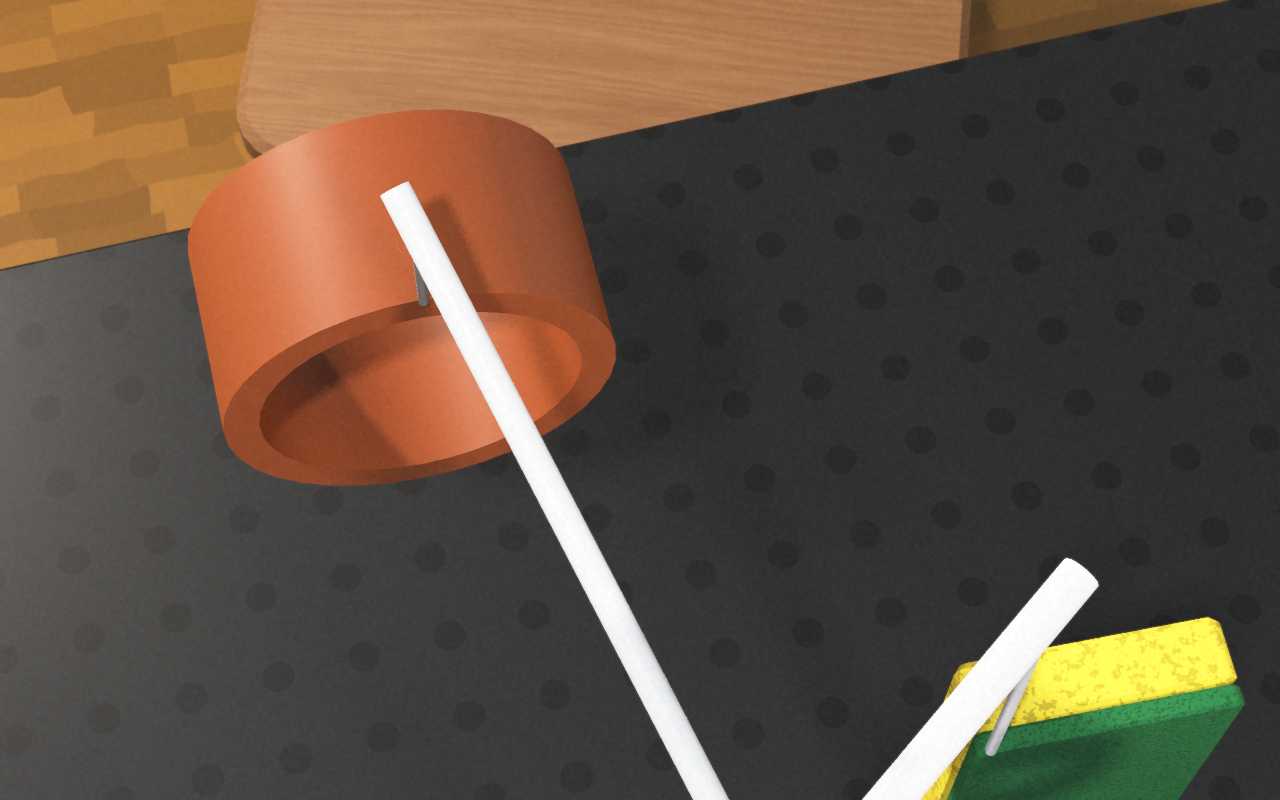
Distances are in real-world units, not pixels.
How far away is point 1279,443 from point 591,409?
0.256 meters

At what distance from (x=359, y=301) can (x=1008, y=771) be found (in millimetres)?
225

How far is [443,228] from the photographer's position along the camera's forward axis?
1.865 feet

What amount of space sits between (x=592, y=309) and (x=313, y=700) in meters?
0.368

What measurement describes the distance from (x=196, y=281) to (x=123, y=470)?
0.365 m

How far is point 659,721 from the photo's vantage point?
1.747 feet

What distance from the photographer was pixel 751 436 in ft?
3.160

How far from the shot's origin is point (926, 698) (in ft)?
3.019

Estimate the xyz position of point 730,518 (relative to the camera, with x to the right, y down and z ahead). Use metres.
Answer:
(0.033, 0.043, 0.949)

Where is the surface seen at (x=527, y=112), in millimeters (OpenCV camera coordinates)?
(-68, -173, 1565)

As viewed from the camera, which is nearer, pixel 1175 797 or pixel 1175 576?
pixel 1175 797

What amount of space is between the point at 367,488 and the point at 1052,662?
1.165 feet

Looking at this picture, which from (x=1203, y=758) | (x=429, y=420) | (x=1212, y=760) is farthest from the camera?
(x=1212, y=760)

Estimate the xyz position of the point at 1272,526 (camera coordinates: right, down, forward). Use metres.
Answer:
(0.232, 0.046, 0.951)

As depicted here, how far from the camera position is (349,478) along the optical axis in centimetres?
63.2

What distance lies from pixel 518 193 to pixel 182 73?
1583 millimetres

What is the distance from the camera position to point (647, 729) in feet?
2.997

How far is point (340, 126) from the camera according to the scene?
1.897ft

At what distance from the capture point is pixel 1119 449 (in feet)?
3.161

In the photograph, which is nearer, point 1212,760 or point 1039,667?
point 1039,667

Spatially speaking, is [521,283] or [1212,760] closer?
[521,283]

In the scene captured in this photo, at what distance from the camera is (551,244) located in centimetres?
58.4

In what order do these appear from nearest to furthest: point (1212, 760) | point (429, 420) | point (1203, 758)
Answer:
point (429, 420)
point (1203, 758)
point (1212, 760)
